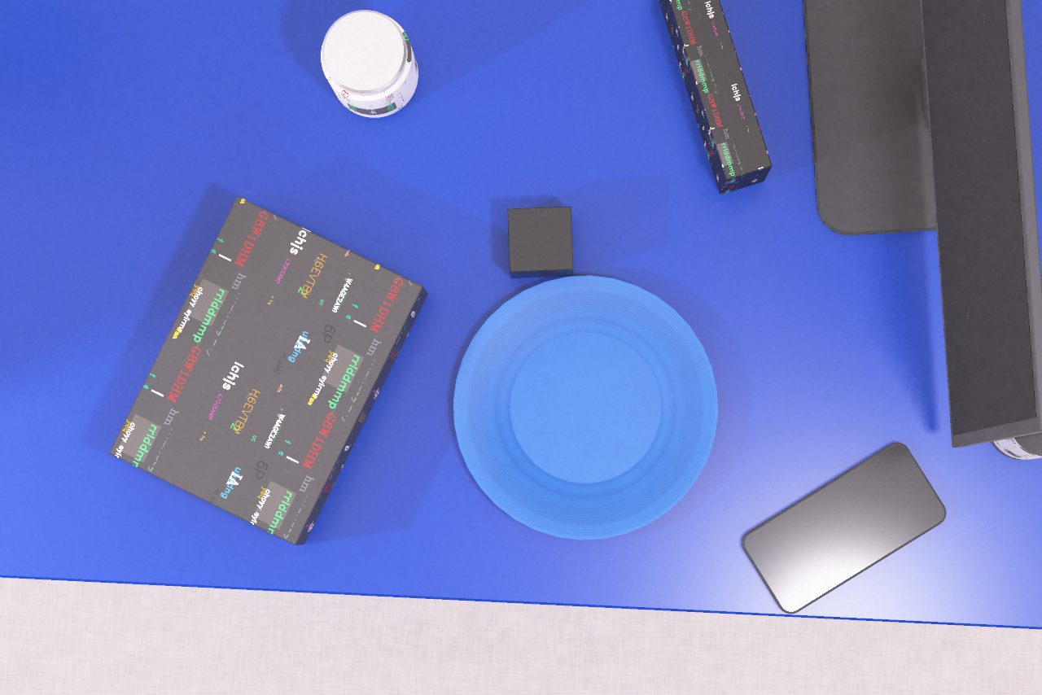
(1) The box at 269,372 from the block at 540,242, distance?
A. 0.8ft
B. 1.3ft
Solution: A
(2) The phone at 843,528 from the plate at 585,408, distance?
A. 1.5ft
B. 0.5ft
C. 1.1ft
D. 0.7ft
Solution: D
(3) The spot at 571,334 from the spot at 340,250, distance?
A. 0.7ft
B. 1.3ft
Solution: A
